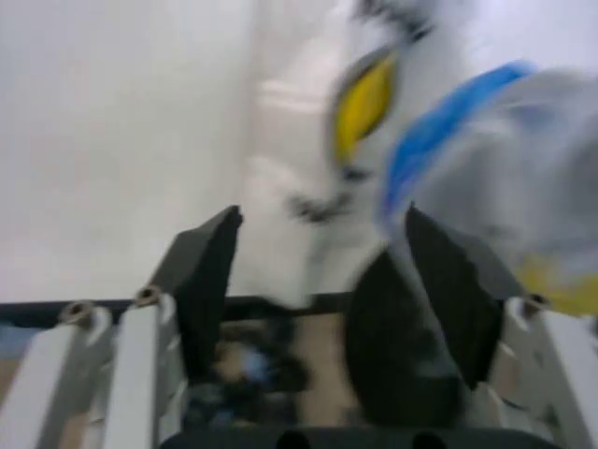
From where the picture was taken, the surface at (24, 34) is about 24.6 centimetres away.
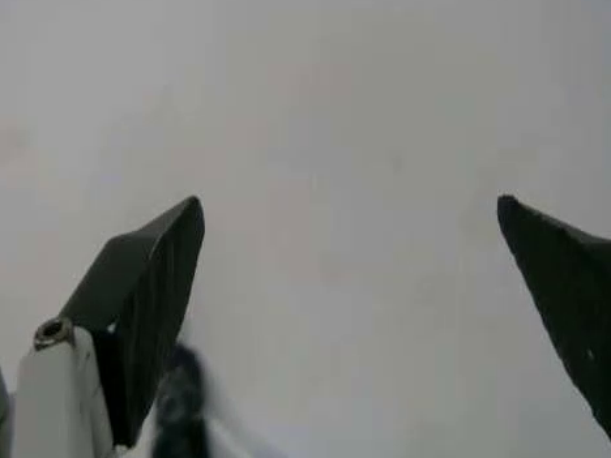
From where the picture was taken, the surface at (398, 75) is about 31.2 centimetres away.
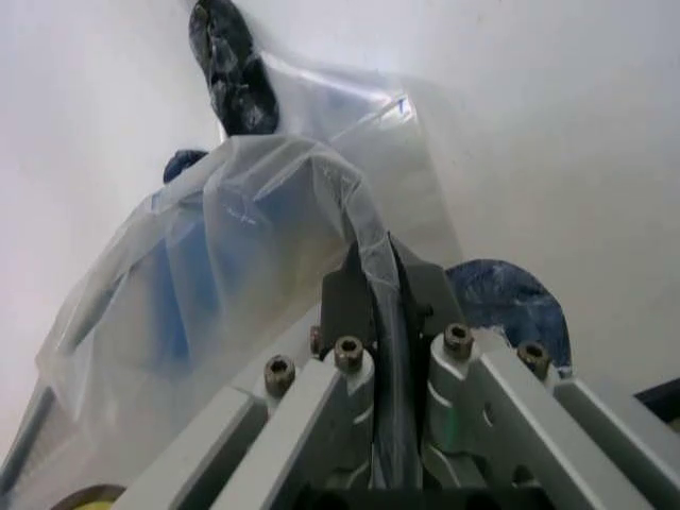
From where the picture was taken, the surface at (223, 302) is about 16.6 centimetres away.
